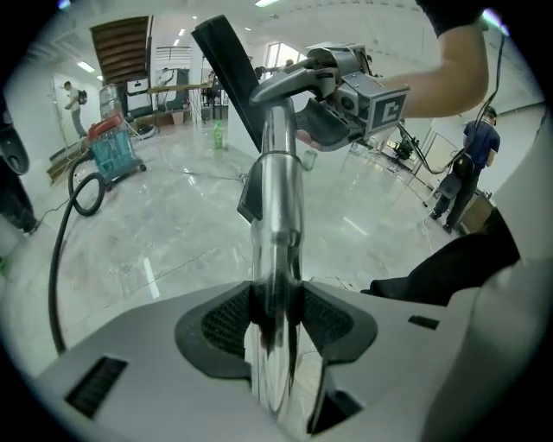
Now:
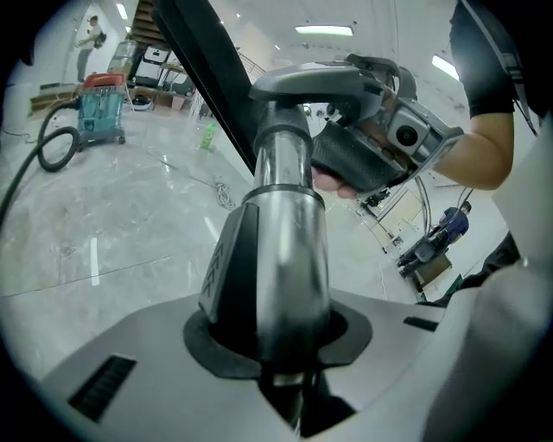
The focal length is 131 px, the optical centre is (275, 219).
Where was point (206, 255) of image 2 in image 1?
[248, 239]
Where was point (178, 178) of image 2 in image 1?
[204, 181]
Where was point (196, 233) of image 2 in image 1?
[234, 223]
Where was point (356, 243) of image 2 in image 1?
[394, 202]
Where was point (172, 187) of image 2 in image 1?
[201, 191]
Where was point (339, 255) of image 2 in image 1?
[377, 216]
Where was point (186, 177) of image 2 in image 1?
[211, 178]
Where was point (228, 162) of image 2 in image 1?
[245, 154]
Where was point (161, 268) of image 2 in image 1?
[210, 259]
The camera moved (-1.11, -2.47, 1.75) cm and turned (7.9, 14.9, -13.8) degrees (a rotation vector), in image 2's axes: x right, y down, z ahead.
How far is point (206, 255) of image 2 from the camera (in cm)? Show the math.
Same point in image 1: (248, 239)
Lens distortion: too large to triangulate
Depth by eye ~ 38.2 cm
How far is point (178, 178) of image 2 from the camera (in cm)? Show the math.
Same point in image 1: (204, 181)
Lens distortion: too large to triangulate
Depth by eye ~ 55.5 cm
